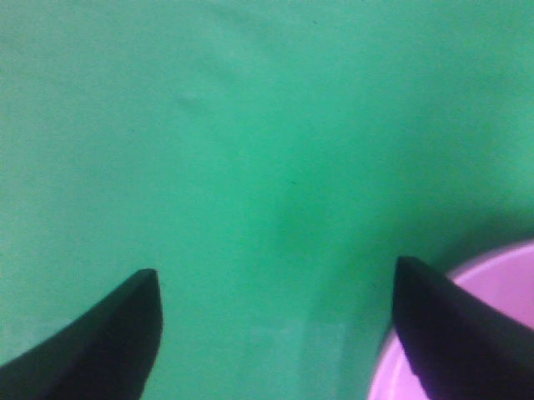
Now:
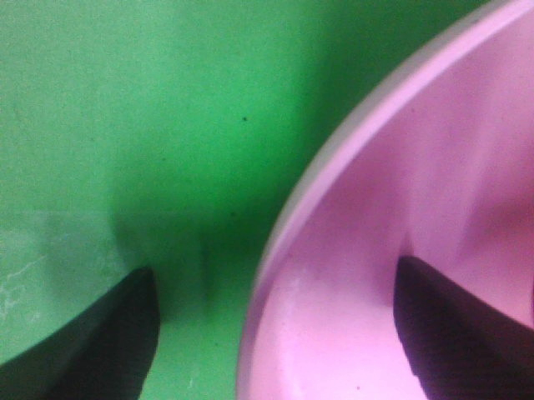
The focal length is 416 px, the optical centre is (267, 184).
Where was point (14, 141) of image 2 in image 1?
[271, 296]
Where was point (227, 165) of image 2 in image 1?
[353, 315]
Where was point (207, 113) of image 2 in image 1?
[347, 292]
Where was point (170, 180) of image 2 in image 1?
[328, 319]
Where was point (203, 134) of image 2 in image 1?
[344, 301]
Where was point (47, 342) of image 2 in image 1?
on the gripper
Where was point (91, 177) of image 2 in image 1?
[296, 314]
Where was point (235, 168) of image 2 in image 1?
[356, 317]
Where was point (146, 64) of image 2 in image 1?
[326, 272]
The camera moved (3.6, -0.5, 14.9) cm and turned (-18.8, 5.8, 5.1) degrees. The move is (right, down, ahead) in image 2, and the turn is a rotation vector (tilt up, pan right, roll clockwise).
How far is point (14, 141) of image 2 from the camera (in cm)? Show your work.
Match in image 1: (271, 296)
Lens distortion: small
Corrected for the turn = (271, 296) rotated by (18.8, -5.8, -5.1) degrees = (233, 158)
Disparity in x = 233 - 14 = 219 px
Pixels from centre = 233 - 267 = -34 px
Depth = (focal length * move right - pixels from centre * move ahead) / disparity = (416 * 3.6 - (-34) * 14.9) / 219 = (1497.6 - (-506.6)) / 219 = 2004.2 / 219 = 9.2 cm
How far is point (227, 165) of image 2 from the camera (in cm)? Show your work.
Match in image 1: (353, 315)
Lens distortion: small
Corrected for the turn = (353, 315) rotated by (18.8, -5.8, -5.1) degrees = (311, 168)
Disparity in x = 311 - 227 = 84 px
Pixels from centre = 311 - 267 = 44 px
Depth = (focal length * move right - pixels from centre * move ahead) / disparity = (416 * 3.6 - 44 * 14.9) / 84 = (1497.6 - 655.6) / 84 = 842 / 84 = 10.0 cm
